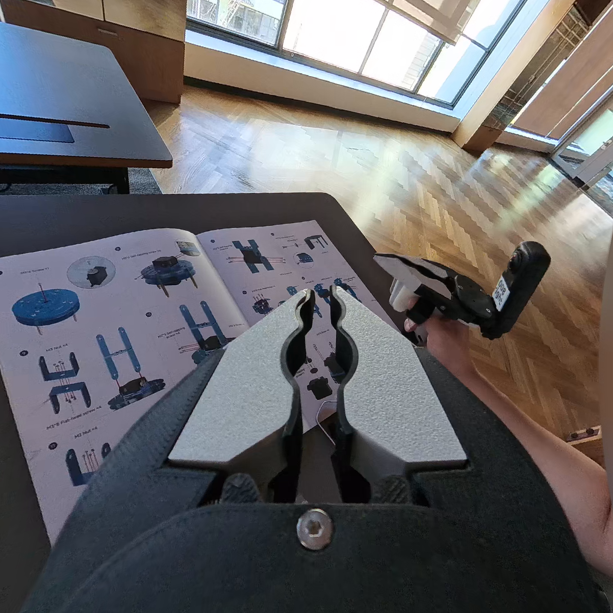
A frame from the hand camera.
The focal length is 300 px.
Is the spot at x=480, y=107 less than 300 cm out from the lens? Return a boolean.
False
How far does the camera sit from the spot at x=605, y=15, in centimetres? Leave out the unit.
454
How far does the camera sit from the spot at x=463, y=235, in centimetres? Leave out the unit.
332
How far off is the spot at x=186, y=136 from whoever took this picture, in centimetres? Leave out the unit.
239
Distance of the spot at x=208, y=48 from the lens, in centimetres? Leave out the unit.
268
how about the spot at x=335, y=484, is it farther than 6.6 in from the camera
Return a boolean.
True
